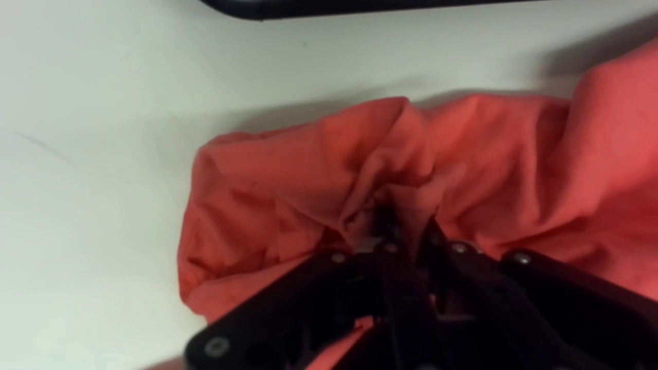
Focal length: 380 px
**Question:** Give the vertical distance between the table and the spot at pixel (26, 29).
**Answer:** 0.0 inches.

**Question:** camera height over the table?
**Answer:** 7.2 inches.

